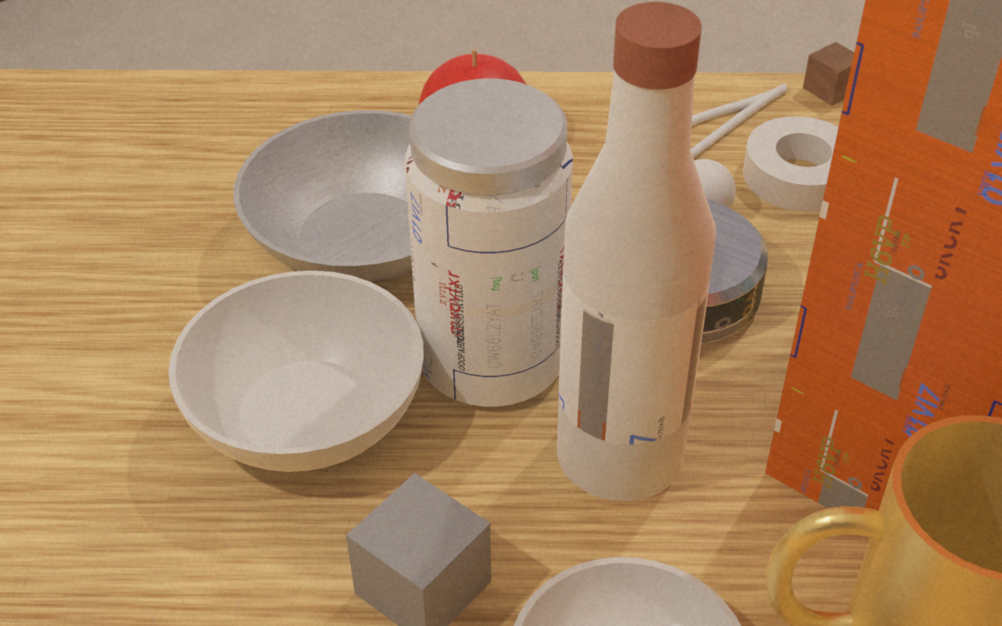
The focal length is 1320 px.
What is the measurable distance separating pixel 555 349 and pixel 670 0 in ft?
6.37

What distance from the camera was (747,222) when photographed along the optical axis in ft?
2.25

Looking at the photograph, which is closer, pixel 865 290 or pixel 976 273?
pixel 976 273

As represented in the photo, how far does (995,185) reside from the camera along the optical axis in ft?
1.46

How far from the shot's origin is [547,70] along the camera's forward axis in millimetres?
2294

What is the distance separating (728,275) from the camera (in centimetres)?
65.7

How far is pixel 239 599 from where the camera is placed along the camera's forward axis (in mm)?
564

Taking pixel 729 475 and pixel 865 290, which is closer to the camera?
pixel 865 290

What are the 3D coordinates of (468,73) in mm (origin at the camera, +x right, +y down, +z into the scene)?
(-18, -134, 740)

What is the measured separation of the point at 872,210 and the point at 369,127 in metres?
0.35

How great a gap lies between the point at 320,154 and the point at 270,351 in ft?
0.47

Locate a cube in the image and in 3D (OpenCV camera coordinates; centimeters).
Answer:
(829, 73), at (20.1, -14.7, 80.9)

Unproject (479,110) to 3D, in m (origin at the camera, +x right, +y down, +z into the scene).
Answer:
(-0.009, -0.087, 0.567)

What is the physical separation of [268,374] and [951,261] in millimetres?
333

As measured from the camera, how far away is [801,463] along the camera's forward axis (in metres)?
0.59

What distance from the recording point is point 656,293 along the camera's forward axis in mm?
511

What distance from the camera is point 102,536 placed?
1.930 ft

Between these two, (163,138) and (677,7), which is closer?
(677,7)
